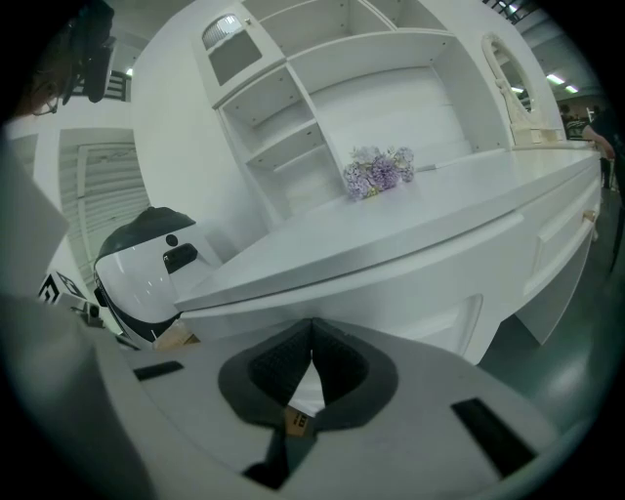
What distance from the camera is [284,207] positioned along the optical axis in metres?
0.623

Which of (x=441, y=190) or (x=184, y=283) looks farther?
(x=184, y=283)

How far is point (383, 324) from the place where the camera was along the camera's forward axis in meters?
0.105

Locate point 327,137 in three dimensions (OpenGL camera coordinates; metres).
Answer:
(0.042, 0.309, -0.355)

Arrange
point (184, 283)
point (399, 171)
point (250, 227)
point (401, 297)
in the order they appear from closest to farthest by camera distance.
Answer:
point (401, 297), point (399, 171), point (184, 283), point (250, 227)

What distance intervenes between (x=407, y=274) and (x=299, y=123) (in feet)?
2.418

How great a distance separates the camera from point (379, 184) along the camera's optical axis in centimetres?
27.3

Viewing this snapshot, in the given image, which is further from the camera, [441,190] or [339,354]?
[441,190]

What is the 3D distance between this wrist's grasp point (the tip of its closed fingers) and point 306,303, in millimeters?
11

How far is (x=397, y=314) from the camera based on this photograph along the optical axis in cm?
10.1

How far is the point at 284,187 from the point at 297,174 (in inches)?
3.33

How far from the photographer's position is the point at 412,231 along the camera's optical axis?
0.260 ft

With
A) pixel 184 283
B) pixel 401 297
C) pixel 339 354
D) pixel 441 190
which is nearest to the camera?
pixel 339 354

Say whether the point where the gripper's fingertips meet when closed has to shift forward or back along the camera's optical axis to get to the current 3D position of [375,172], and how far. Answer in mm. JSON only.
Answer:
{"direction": "forward", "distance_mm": 162}

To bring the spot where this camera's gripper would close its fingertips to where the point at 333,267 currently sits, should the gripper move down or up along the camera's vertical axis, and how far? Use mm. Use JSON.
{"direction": "up", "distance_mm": 41}

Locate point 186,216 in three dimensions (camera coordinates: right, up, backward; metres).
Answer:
(-0.624, 0.157, -0.591)

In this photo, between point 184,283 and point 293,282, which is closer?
point 293,282

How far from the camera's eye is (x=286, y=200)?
67.2 centimetres

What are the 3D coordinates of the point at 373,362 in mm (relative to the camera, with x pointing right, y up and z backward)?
(27, -51, -53)

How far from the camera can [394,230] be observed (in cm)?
8.6

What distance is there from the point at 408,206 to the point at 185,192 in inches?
46.64

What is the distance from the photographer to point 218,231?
0.829 m

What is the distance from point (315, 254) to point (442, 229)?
0.296 ft

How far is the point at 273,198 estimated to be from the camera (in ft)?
1.777

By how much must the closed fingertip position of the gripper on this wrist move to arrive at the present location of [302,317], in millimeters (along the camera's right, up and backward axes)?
(-1, -4, -7)

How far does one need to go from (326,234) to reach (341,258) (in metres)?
0.057

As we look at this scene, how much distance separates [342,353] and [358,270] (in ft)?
0.165
